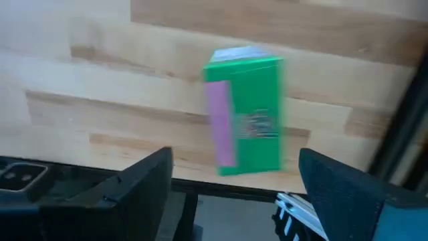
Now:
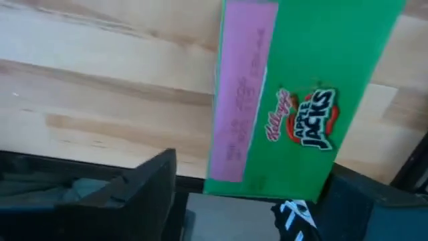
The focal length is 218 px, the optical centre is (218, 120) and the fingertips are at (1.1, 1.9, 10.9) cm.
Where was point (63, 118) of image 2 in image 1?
[103, 136]
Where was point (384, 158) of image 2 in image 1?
[354, 162]
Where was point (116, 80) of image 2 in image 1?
[144, 108]
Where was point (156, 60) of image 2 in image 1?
[171, 93]
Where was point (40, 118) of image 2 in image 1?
[86, 137]
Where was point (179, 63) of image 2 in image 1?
[188, 94]
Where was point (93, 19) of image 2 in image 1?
[129, 66]
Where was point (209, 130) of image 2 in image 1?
[211, 142]
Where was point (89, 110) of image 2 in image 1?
[123, 130]
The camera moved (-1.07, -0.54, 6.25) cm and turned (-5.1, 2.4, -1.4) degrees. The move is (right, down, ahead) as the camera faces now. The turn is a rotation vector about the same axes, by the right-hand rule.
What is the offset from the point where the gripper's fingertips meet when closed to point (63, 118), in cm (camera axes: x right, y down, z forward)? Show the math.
In image 1: (103, 136)
Lens distortion: small
Without the rotation = (103, 136) rotated by (5.1, -2.4, 1.4) degrees = (91, 114)
Parallax in x = 91 - 63 = 28 px
Pixels from centre = 91 - 218 = -127 px
Depth = (focal length · move right - pixels from centre · move ahead) / parallax = (218 · (-1.07) - (-127) · 6.25) / 28 = (-233.26 - (-793.75)) / 28 = 560.49 / 28 = 20.0 cm
Right of the camera ≈ -14.4 cm
Down from the camera ≈ -0.2 cm
Offset = (right, down, depth) - fingertips = (-14.4, -0.2, 20.0) - (1.1, 1.9, 10.9) = (-15.5, -2.1, 9.1) cm
Between the fingers? no
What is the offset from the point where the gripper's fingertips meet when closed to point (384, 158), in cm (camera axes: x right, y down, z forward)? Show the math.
In image 1: (354, 162)
Lens distortion: small
Without the rotation = (354, 162) rotated by (5.1, -2.4, 1.4) degrees = (339, 144)
Parallax in x = 339 - 384 = -45 px
Pixels from centre = 339 - 218 = 121 px
Depth = (focal length · move right - pixels from centre · move ahead) / parallax = (218 · (-1.07) - 121 · 6.25) / (-45) = (-233.26 - 756.25) / (-45) = -989.51 / (-45) = 22.0 cm
Right of the camera ≈ 17.0 cm
Down from the camera ≈ 4.0 cm
Offset = (right, down, depth) - fingertips = (17.0, 4.0, 22.0) - (1.1, 1.9, 10.9) = (15.9, 2.1, 11.1) cm
Between the fingers? no
